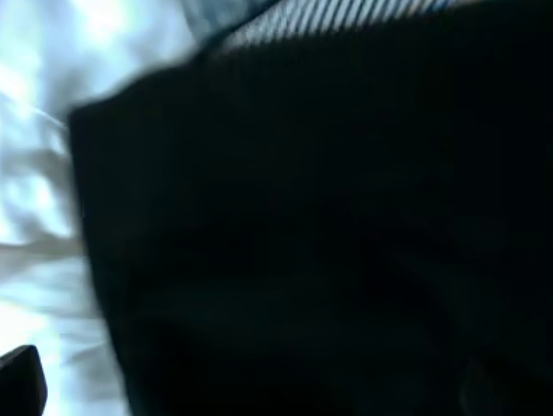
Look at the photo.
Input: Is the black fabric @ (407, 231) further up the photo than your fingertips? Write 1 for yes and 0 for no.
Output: 1.
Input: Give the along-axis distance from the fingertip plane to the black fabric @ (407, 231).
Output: 2.4 centimetres.
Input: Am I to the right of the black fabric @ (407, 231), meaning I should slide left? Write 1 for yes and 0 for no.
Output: 0
